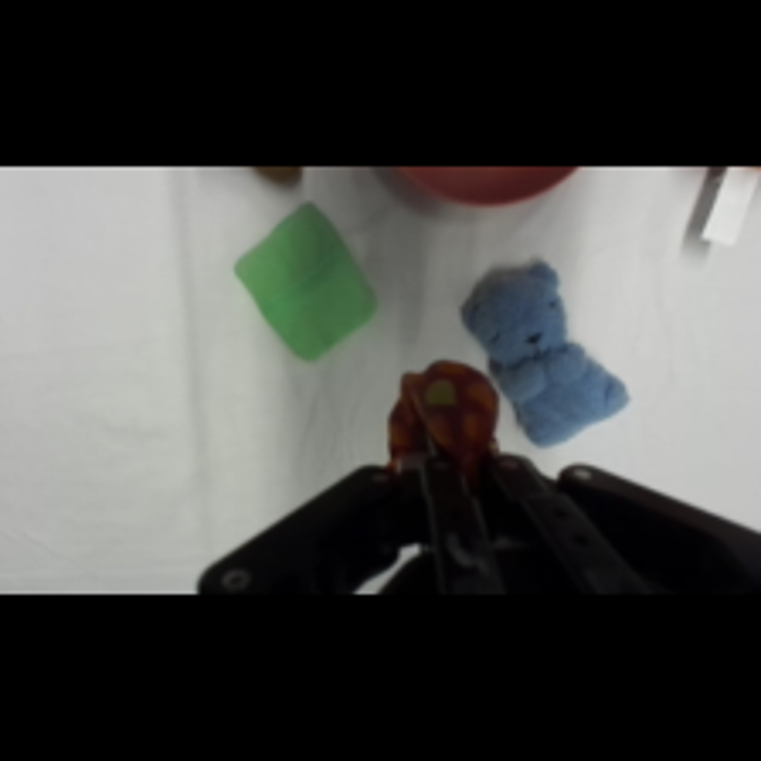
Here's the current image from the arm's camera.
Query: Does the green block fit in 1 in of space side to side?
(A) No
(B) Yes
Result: A
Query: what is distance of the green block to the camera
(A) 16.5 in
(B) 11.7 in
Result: B
